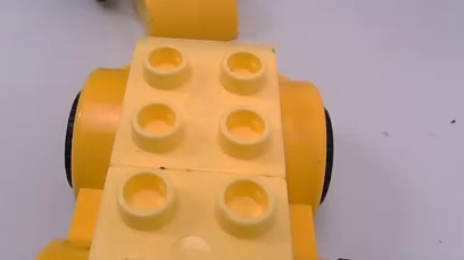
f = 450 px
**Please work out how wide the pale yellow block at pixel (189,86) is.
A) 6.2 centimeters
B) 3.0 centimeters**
B) 3.0 centimeters

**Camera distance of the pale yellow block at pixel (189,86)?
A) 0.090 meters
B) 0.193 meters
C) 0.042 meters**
A) 0.090 meters

